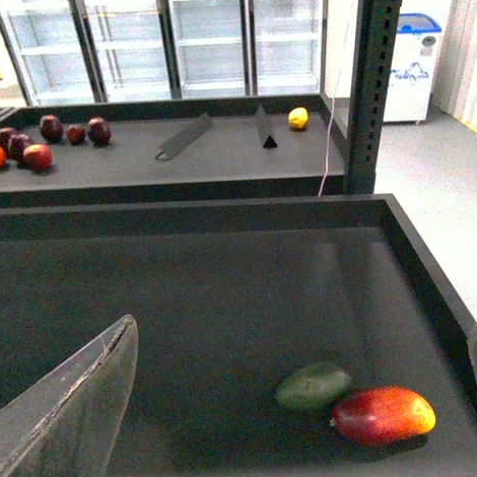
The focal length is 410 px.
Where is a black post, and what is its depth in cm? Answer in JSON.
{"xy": [377, 9], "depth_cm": 68.4}
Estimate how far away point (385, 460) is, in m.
0.470
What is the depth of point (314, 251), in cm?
83.1
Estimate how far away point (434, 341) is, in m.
0.621
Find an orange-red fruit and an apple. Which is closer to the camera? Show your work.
Orange-red fruit: at (388, 414), depth ≈ 46.2 cm
Apple: at (52, 131), depth ≈ 138.3 cm
Comparison: 46.2 < 138.3
Answer: orange-red fruit
